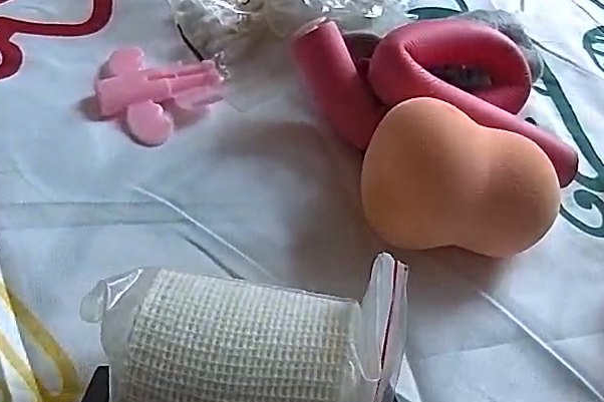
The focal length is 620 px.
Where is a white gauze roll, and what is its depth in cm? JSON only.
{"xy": [243, 386], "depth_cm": 9.6}
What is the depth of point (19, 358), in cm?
13.0
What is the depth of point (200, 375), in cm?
9.7
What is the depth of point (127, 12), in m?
0.219
